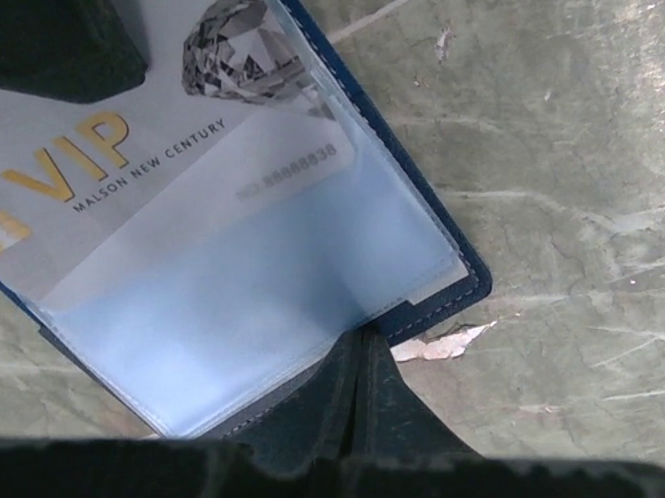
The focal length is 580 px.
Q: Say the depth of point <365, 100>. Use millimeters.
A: 124
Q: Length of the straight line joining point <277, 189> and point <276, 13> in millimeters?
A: 35
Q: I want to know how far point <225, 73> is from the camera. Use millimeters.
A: 115
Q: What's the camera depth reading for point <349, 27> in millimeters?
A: 120
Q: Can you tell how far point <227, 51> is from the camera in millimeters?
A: 112
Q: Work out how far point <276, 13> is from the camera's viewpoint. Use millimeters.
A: 110
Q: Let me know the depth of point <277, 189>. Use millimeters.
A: 128
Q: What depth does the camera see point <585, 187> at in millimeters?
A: 129
